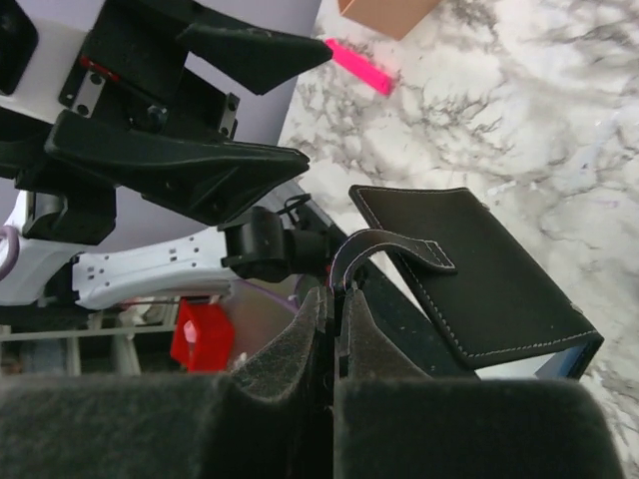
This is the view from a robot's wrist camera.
The picture puts the spot at <315, 148> at a depth of 67.3 cm.
The spot at <145, 358> has a depth from the camera of 263.7 cm.
From where the picture was taken, the spot at <262, 306> is about 79.3 cm away.
Behind the spot at <239, 144>, at a greater camera distance, sits the spot at <232, 137>, by 6.7 cm.
Between the spot at <17, 290> and the spot at <105, 169>, the one lying at greater depth is the spot at <17, 290>.
